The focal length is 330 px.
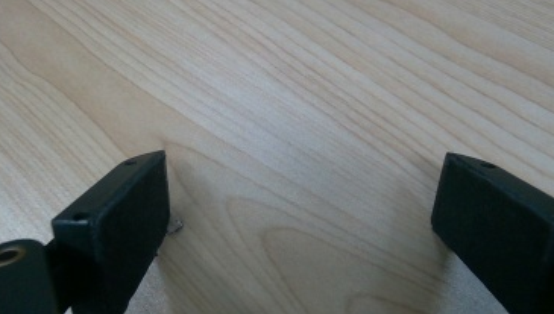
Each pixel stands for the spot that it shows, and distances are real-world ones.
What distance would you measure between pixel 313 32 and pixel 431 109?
0.06 m

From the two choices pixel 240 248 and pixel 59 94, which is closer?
pixel 240 248

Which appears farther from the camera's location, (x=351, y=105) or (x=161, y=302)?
(x=351, y=105)

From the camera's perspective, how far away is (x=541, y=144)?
115 mm

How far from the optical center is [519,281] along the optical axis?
0.215 ft

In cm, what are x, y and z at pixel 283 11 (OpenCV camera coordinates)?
(0.3, -6.4, 14.4)

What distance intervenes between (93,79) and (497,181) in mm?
135

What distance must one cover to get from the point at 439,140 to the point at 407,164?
0.63 inches

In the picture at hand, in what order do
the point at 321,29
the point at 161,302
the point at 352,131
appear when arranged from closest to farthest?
the point at 161,302 < the point at 352,131 < the point at 321,29

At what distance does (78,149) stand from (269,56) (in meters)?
0.08

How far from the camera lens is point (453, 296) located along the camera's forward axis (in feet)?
0.30

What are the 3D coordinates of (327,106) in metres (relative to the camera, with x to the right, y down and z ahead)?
(0.018, -0.018, 0.121)

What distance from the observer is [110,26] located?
13.9cm

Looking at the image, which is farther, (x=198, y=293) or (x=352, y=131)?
(x=352, y=131)

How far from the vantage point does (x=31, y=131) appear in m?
0.11

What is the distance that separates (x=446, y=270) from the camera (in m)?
0.10

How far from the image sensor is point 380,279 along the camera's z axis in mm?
94

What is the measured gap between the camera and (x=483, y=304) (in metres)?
0.09

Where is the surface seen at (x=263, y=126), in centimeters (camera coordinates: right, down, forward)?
(-0.5, -1.1, 11.7)

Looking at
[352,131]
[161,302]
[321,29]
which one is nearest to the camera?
[161,302]

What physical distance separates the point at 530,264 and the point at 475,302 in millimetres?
35

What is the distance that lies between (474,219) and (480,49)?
0.09m

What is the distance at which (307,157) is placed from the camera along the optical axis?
0.365ft
